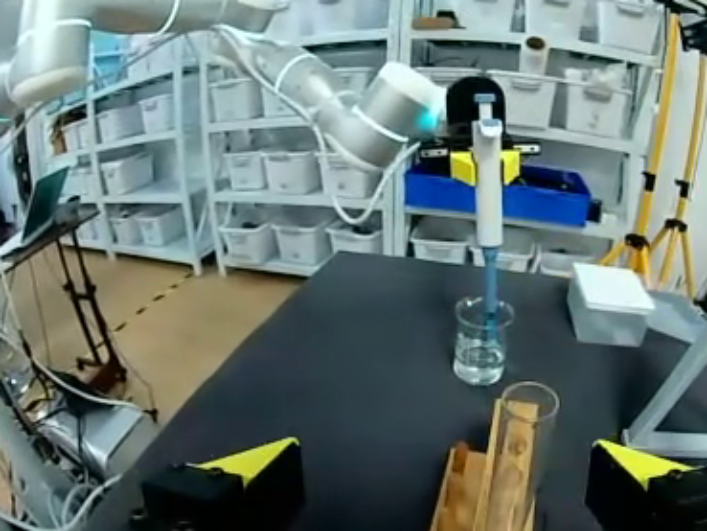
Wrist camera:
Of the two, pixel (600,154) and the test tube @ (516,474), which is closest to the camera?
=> Should be the test tube @ (516,474).
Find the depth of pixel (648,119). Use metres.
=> 1.578 m or so.
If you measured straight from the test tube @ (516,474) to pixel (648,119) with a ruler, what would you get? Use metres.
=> About 2.199 m apart.
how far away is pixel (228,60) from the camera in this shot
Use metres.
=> That's 0.688 m.
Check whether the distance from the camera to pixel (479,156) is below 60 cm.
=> yes
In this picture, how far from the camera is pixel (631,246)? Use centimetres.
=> Pixel (631,246) sits about 143.5 cm away.
